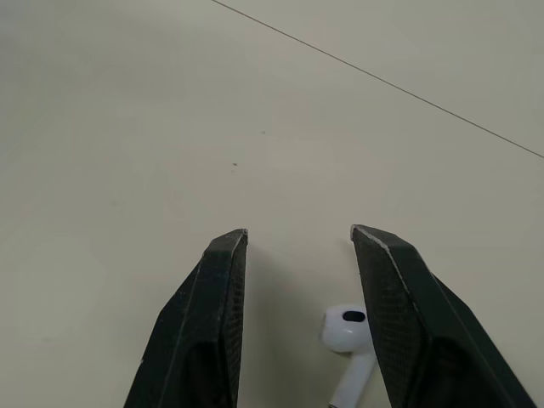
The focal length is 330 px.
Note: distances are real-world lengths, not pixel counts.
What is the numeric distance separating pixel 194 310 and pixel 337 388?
64 mm

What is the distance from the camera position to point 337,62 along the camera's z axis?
0.202 m

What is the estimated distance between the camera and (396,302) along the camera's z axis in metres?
0.068

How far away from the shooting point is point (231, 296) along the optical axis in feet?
0.230

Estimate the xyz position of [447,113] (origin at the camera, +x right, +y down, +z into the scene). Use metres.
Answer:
(0.098, -0.052, 0.186)

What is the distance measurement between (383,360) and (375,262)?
0.022 metres

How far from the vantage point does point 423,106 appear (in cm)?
18.7

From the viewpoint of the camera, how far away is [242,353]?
4.01 inches

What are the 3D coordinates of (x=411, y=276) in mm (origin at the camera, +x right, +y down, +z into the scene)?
(28, 14, 66)

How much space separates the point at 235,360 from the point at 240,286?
0.060 ft

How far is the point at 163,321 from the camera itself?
63 millimetres

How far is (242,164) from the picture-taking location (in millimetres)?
148

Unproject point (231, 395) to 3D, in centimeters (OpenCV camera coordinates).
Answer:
(-0.8, 3.7, 6.5)

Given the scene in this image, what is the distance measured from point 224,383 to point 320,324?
5.4cm

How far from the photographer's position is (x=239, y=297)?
0.263 feet

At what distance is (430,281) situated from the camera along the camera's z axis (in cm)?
6.5

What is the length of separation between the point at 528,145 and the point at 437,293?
166mm
